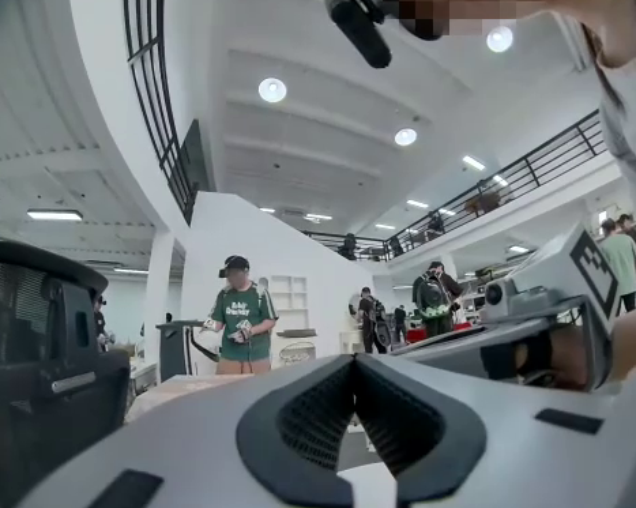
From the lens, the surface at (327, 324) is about thirteen feet away.
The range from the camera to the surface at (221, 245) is thirteen feet.
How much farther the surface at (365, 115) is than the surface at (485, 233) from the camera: four feet.
